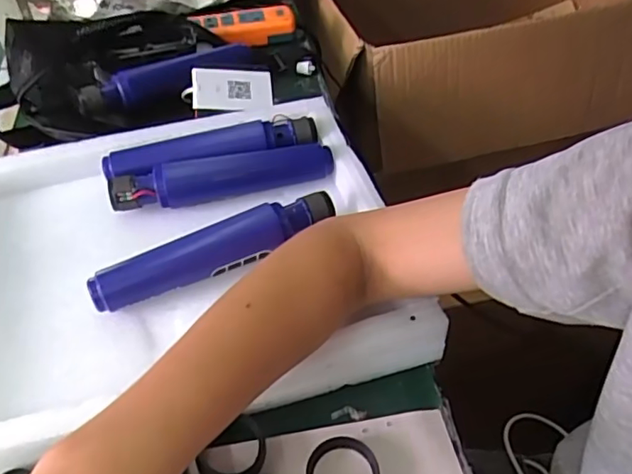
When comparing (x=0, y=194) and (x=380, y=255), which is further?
(x=0, y=194)

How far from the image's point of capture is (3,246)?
1.545 ft

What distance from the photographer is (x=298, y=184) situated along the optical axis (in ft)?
1.66

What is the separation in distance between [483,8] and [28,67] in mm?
915

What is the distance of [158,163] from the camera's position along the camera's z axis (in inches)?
19.40

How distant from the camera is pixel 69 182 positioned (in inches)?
20.51

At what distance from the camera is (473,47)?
72.9 cm

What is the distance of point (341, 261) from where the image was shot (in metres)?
0.34

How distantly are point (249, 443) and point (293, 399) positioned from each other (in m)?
0.04

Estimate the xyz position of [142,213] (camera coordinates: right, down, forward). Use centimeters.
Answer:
(-14.8, -2.0, 48.3)

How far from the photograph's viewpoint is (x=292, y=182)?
0.50 meters

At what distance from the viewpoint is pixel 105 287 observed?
0.40 meters

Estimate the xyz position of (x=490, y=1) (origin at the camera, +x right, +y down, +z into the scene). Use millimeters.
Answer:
(353, -479, 1146)

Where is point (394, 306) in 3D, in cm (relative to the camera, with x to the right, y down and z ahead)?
(5.3, 4.7, 38.4)

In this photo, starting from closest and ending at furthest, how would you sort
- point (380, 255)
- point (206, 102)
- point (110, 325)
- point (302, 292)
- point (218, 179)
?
point (302, 292), point (380, 255), point (110, 325), point (218, 179), point (206, 102)

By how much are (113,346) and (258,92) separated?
11.89 inches

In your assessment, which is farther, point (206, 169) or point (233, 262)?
point (206, 169)

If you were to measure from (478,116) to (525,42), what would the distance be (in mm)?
108

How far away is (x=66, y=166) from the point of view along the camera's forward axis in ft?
1.70

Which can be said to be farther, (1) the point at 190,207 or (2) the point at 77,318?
(1) the point at 190,207

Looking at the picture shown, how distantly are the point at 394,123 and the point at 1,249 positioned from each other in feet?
1.59

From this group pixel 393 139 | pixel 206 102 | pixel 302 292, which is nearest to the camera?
pixel 302 292

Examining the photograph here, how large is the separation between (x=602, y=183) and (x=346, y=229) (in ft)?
0.49
